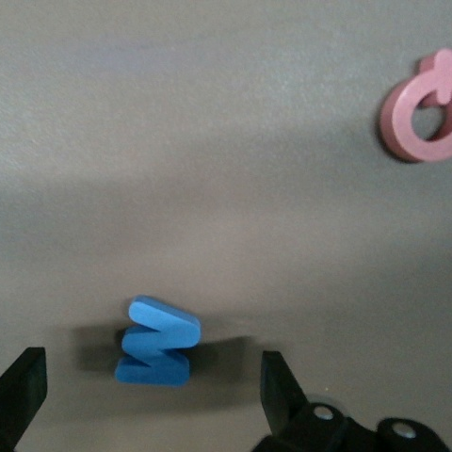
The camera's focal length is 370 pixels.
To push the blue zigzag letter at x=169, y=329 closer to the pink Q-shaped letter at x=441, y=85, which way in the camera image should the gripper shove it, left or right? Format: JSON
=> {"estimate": "right"}
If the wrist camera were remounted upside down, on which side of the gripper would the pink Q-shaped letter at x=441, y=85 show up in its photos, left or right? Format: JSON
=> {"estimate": "left"}
